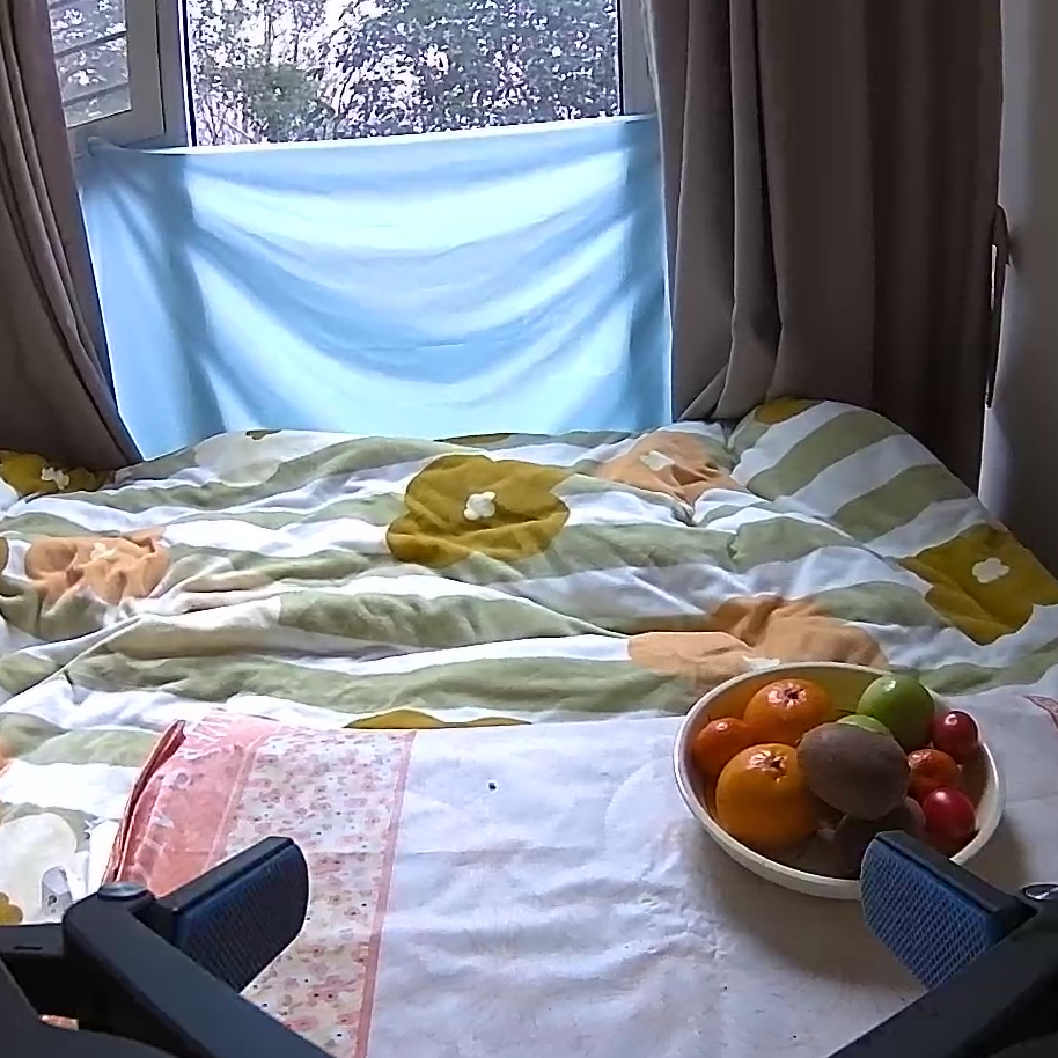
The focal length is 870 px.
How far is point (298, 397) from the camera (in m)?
1.65
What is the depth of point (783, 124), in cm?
116.7
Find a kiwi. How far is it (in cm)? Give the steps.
Location: (851, 765)
Opposite edges: (840, 809), (863, 728)
Size in the image = √((863 - 840)² + (809 - 728)²) = 84 px
Real size ≈ 4.4 cm
Depth = focal length · real size / size in the image = 870 · 4.4 / 84 = 45.6 cm
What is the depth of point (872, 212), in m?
1.28
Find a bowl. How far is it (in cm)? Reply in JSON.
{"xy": [844, 682], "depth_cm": 57.0}
